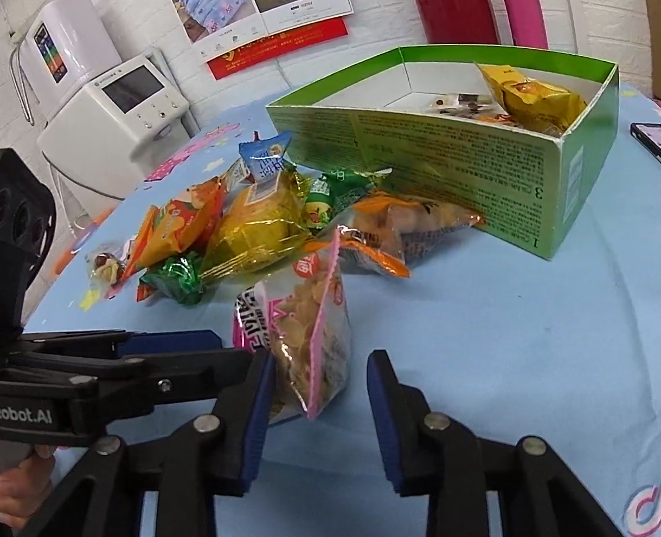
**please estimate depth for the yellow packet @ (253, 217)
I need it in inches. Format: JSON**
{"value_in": 7.7}

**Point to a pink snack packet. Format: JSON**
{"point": [302, 336]}

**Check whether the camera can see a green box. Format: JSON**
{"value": true}

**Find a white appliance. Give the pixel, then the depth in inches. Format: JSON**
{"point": [117, 108], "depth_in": 23.2}

